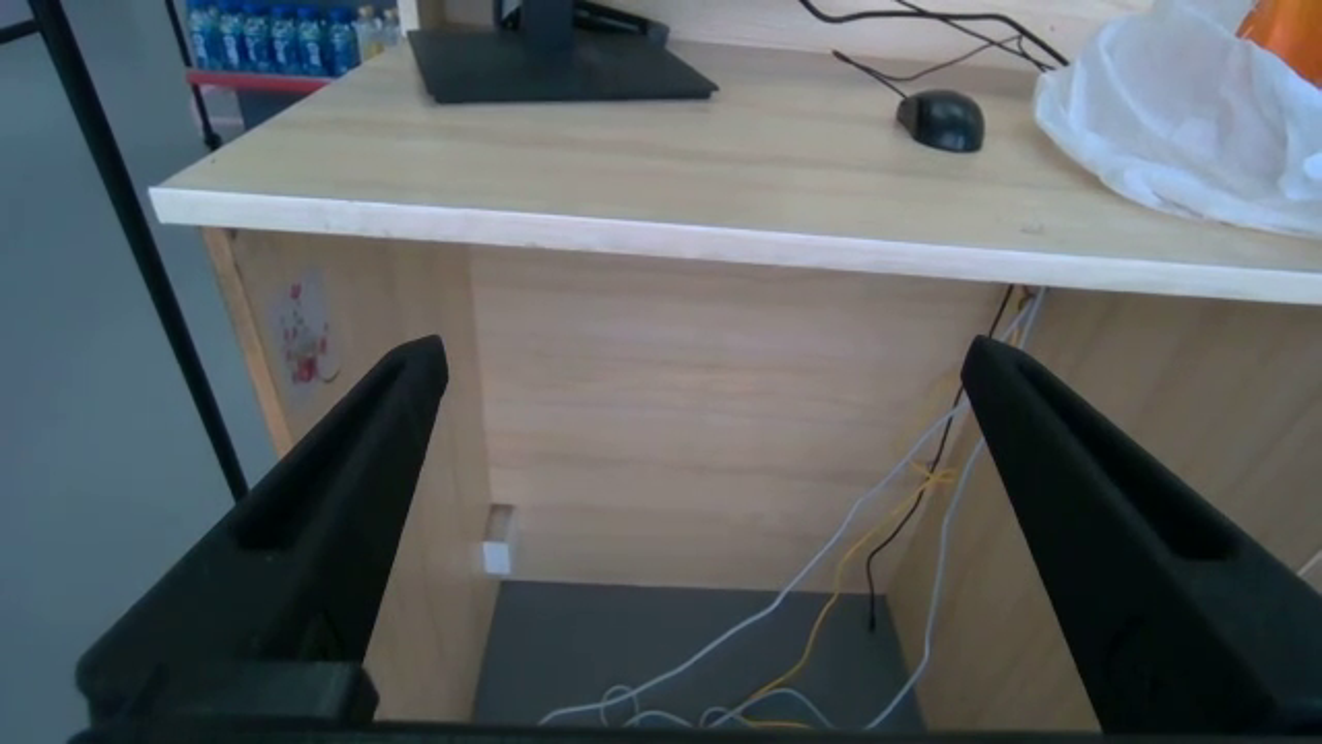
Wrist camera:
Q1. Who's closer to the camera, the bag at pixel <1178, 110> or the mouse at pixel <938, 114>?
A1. bag

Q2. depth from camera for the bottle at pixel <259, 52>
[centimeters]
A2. 168.6

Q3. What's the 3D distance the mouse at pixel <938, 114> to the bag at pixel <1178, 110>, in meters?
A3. 0.144

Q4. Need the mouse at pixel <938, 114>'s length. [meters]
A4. 0.067

